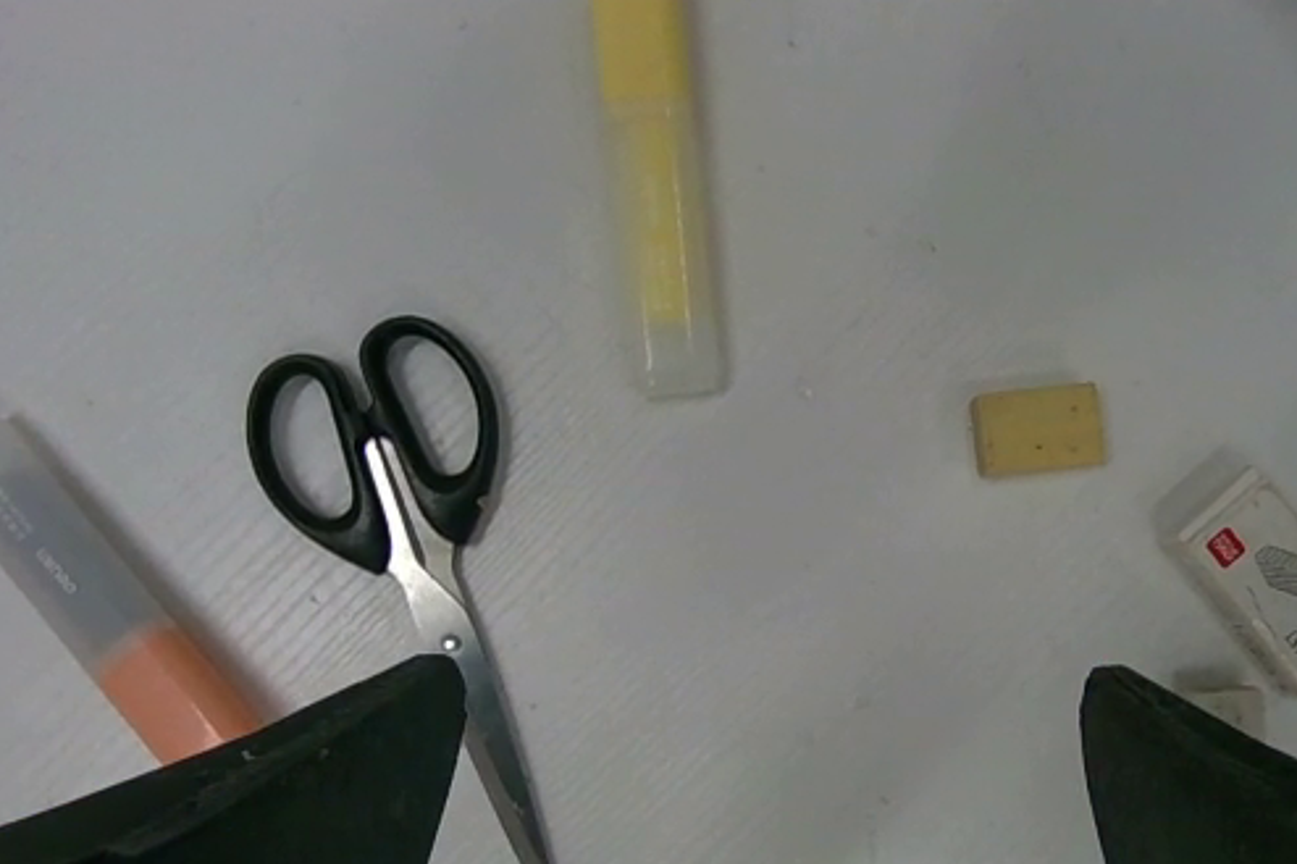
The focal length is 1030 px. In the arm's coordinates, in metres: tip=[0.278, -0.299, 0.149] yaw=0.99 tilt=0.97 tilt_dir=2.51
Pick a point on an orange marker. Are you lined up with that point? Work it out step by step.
Orange marker: at (158, 678)
Going straight down, the gripper lands at: (748, 668)
Offset right in the image ≈ -0.148 m
Offset up in the image ≈ -0.004 m
Image right, in the arm's axes = (cos(yaw), sin(yaw)) = (cos(0.99), sin(0.99)) = (0.549, 0.836)
Image up, in the arm's axes = (-sin(yaw), cos(yaw)) = (-0.836, 0.549)
Move = offset right * image right + offset up * image up = -0.148 * (0.549, 0.836) + (-0.004) * (-0.836, 0.549) = (-0.078, -0.126) m
Target = tip + move = (0.278, -0.299) + (-0.078, -0.126) = (0.200, -0.425) m
Distance to move = sqrt((-0.078)^2 + (-0.126)^2) = 0.148 m
Lined up (within 0.02 m)? 0.148 >= 0.02, so no
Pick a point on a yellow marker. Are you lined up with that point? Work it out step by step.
Yellow marker: at (636, 3)
Going straight down, the gripper lands at: (748, 668)
Offset right in the image ≈ -0.032 m
Offset up in the image ≈ 0.171 m
Image right, in the arm's axes = (cos(yaw), sin(yaw)) = (cos(0.99), sin(0.99)) = (0.549, 0.836)
Image up, in the arm's axes = (-sin(yaw), cos(yaw)) = (-0.836, 0.549)
Move = offset right * image right + offset up * image up = -0.032 * (0.549, 0.836) + 0.171 * (-0.836, 0.549) = (-0.161, 0.067) m
Target = tip + move = (0.278, -0.299) + (-0.161, 0.067) = (0.117, -0.232) m
Distance to move = sqrt((-0.161)^2 + 0.067^2) = 0.174 m
Lined up (within 0.02 m)? 0.174 >= 0.02, so no
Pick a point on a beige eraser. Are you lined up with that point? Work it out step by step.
Beige eraser: at (1043, 429)
Going straight down, the gripper lands at: (748, 668)
Offset right in the image ≈ 0.076 m
Offset up in the image ≈ 0.063 m
Image right, in the arm's axes = (cos(yaw), sin(yaw)) = (cos(0.99), sin(0.99)) = (0.549, 0.836)
Image up, in the arm's axes = (-sin(yaw), cos(yaw)) = (-0.836, 0.549)
Move = offset right * image right + offset up * image up = 0.076 * (0.549, 0.836) + 0.063 * (-0.836, 0.549) = (-0.011, 0.098) m
Target = tip + move = (0.278, -0.299) + (-0.011, 0.098) = (0.267, -0.201) m
Distance to move = sqrt((-0.011)^2 + 0.098^2) = 0.099 m
Lined up (within 0.02 m)? 0.099 >= 0.02, so no
